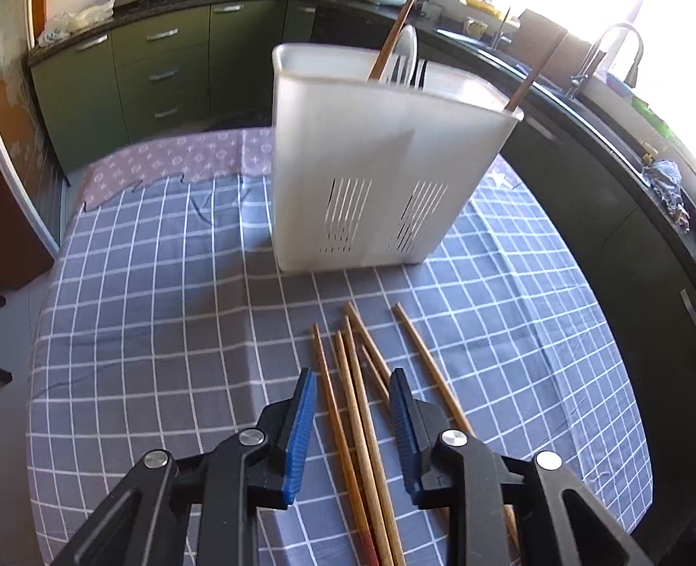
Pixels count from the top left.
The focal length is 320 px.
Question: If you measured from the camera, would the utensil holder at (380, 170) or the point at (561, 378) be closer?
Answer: the utensil holder at (380, 170)

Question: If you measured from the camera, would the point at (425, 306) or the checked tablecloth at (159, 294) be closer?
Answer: the checked tablecloth at (159, 294)

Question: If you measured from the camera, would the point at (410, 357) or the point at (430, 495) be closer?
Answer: the point at (430, 495)

